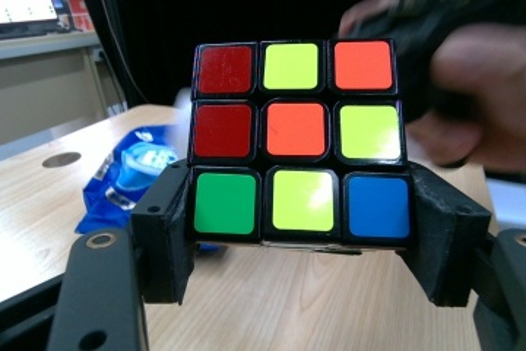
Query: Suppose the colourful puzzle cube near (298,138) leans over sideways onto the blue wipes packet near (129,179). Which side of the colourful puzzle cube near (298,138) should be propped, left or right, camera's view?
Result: left
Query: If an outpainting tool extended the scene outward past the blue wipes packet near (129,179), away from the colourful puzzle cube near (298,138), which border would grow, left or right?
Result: left
